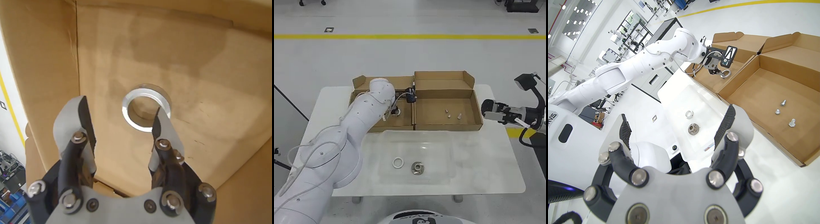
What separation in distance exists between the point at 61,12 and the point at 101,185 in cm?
28.0

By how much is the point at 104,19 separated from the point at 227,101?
0.127 m

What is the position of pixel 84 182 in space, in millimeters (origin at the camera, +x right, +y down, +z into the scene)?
(-28, 39, 72)

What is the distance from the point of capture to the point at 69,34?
0.406 ft

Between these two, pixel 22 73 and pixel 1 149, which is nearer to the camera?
pixel 22 73

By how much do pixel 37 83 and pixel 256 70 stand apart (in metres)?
0.183

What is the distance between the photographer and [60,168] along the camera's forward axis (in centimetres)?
7.1

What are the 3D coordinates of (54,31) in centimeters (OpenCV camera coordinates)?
(-7.2, -7.2, 11.1)

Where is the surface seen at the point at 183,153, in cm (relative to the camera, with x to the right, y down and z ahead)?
(3.1, 2.8, 9.3)

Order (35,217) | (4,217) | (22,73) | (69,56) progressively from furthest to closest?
(4,217)
(69,56)
(22,73)
(35,217)

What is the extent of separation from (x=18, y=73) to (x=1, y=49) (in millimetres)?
1652

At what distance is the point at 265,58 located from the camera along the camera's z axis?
96 mm

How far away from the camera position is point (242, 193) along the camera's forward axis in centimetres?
13.5

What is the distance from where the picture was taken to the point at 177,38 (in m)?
0.107

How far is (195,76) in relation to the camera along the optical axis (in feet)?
0.385

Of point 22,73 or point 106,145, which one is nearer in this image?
point 22,73

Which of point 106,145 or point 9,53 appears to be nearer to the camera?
point 9,53

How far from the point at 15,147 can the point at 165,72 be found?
10.160 ft

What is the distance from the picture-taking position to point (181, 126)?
145 millimetres

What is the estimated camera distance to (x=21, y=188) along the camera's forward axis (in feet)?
11.434

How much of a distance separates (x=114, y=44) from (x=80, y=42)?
0.039 meters

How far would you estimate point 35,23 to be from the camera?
0.315ft

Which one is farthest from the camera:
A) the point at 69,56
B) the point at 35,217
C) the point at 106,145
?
the point at 106,145
